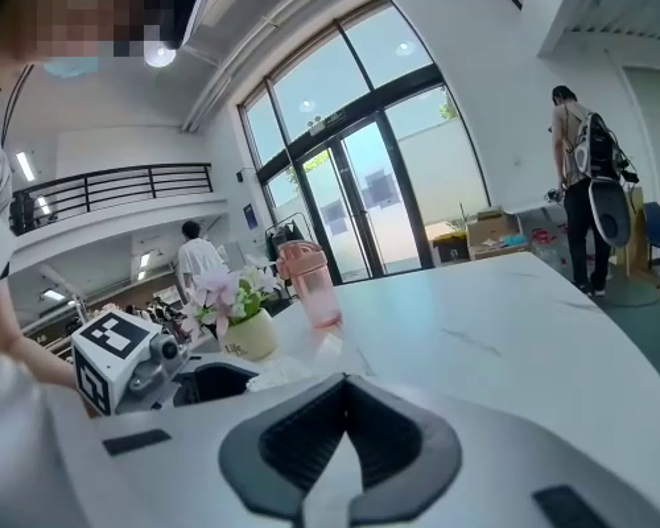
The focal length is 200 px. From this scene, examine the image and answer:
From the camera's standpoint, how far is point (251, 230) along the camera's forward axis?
13.028ft

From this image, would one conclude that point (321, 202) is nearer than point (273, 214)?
Yes

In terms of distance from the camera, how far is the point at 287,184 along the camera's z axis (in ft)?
11.64

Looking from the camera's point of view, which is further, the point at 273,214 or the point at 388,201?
the point at 273,214

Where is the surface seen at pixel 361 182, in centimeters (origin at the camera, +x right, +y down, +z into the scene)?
(43.9, -120.1, 282.7)

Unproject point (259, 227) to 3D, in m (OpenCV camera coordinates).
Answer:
(-1.374, -0.713, 3.817)

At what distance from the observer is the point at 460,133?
1.94 metres

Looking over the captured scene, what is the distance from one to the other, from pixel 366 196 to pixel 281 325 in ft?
8.80

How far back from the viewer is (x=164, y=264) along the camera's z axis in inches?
189.29

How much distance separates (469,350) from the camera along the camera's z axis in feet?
0.60

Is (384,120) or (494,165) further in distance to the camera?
(384,120)

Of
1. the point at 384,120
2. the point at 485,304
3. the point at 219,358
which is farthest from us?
the point at 384,120

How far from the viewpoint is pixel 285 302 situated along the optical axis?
394.8cm

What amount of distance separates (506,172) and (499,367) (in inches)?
97.54

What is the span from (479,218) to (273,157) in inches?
135.08

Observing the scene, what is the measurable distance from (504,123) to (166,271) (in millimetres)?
7476

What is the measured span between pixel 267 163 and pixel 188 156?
2107 millimetres

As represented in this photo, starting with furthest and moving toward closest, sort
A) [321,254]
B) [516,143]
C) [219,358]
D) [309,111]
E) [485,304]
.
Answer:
[309,111], [516,143], [321,254], [485,304], [219,358]

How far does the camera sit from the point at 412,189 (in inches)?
95.91

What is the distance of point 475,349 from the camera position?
18.0 cm

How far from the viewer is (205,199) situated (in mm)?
3819

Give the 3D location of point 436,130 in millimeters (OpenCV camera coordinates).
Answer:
(1296, -1732, 2089)

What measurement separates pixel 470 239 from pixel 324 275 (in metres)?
1.91
